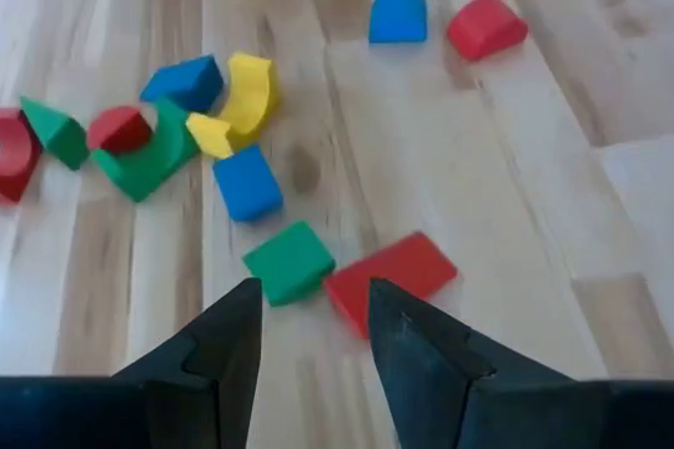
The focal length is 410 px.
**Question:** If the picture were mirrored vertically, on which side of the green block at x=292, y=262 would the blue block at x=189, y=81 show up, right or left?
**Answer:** left

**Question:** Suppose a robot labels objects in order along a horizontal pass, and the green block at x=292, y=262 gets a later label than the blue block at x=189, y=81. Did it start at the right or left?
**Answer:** left

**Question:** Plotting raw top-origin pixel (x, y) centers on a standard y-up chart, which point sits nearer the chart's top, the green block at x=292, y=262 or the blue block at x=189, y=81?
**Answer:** the green block

